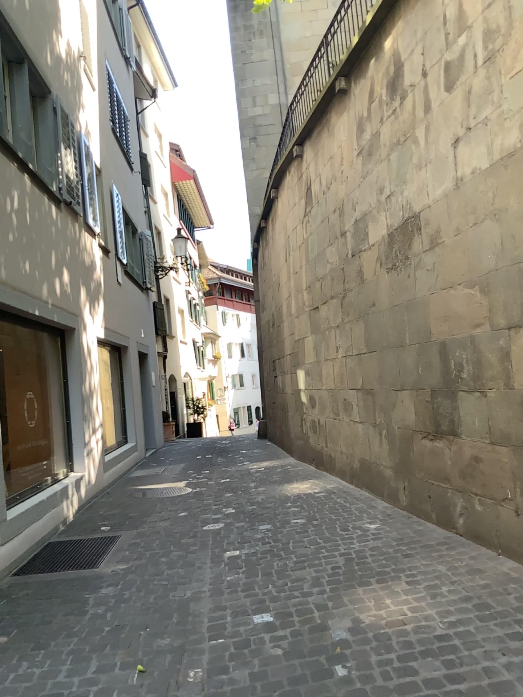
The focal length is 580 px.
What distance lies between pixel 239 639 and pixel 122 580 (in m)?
1.31

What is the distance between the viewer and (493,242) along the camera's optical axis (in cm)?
347

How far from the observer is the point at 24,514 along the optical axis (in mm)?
4691

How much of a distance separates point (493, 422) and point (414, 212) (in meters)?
1.75

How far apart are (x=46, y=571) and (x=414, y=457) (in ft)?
9.48

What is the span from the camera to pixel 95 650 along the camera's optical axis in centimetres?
288

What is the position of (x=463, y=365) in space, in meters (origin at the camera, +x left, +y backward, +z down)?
(-1.34, -3.88, 0.12)

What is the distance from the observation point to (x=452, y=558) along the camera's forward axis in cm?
354

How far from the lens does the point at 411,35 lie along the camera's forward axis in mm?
4395

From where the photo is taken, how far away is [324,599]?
319cm

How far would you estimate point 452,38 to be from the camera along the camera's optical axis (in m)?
3.81

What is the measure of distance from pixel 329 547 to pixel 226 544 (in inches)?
33.1

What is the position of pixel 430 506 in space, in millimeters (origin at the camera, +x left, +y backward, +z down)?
(-1262, -4367, 1203)

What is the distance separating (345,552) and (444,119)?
3.00 metres

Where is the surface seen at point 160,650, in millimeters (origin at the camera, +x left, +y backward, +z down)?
(496, -2826, 1481)

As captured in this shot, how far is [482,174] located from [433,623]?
8.36ft

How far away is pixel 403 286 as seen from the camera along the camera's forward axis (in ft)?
15.6

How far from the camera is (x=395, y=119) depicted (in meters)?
4.72
